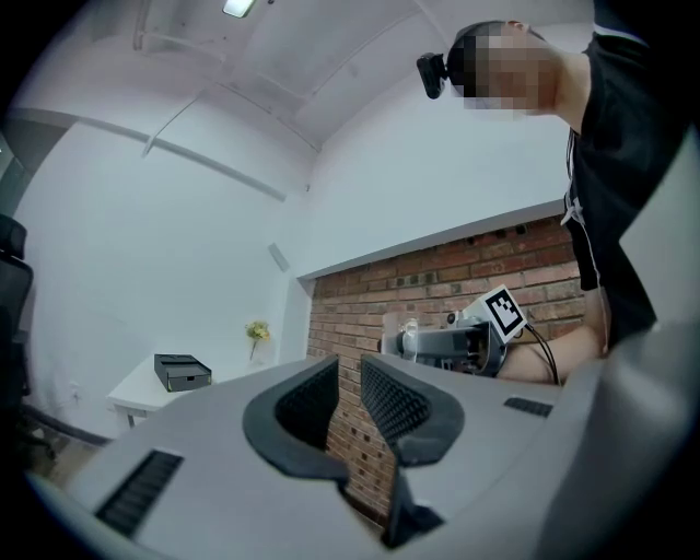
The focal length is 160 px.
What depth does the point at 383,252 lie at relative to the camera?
0.71 m

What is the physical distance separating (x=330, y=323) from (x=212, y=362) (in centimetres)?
82.7

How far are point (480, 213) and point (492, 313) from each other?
0.44 metres

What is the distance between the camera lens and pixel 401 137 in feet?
2.50

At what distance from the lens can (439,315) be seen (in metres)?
0.58

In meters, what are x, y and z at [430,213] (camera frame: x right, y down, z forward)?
(0.306, -0.240, 0.561)

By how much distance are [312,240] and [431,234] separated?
32.79 inches

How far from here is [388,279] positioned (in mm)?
798

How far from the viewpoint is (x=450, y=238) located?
0.55m

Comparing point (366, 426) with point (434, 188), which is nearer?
point (434, 188)

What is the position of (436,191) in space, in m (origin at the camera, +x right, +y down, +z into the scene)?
(0.343, -0.334, 0.557)

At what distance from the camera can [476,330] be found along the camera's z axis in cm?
16.5

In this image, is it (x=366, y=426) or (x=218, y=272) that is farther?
(x=218, y=272)

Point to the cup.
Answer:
(398, 334)

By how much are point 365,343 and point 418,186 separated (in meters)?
0.78

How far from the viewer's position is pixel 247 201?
3.694 feet

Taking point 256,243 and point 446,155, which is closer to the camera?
point 446,155

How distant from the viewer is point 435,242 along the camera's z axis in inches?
22.92
